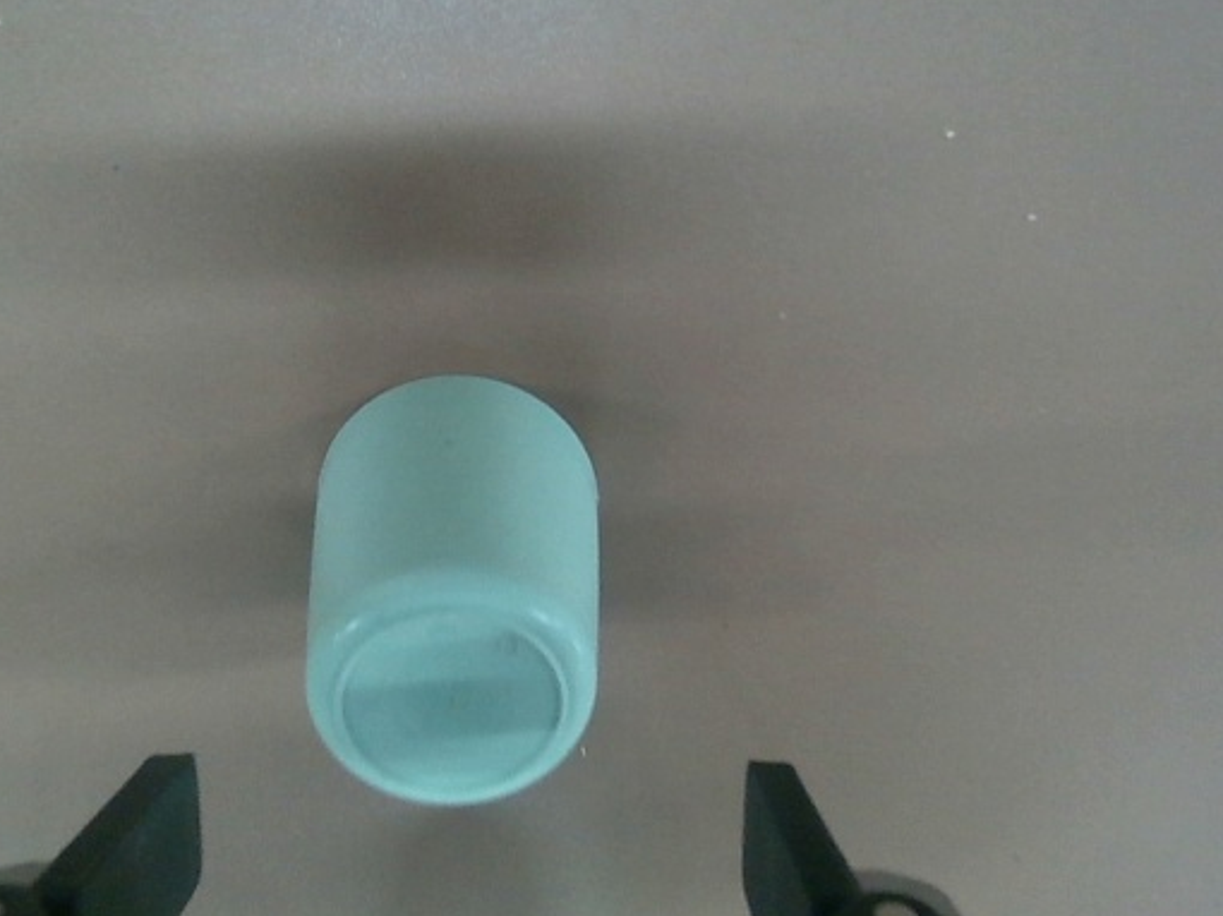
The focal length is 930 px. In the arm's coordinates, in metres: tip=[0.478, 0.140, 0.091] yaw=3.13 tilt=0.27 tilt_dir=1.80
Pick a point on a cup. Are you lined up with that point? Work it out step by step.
Cup: at (459, 588)
Where the gripper would land: (480, 720)
Gap right in the image ≈ -0.003 m
Gap up in the image ≈ 0.029 m
Image right, in the arm's axes = (cos(yaw), sin(yaw)) = (cos(3.13), sin(3.13)) = (-1.000, 0.012)
Image up, in the arm's axes = (-sin(yaw), cos(yaw)) = (-0.012, -1.000)
Move = gap right × image right + gap up × image up = -0.003 × (-1.000, 0.012) + 0.029 × (-0.012, -1.000) = (0.003, -0.029) m
Target = tip + move = (0.478, 0.140) + (0.003, -0.029) = (0.481, 0.111) m
Length of the move = √(0.003² + (-0.029)²) = 0.029 m
Lined up (within 0.02 m)? 0.029 ≥ 0.02, so no
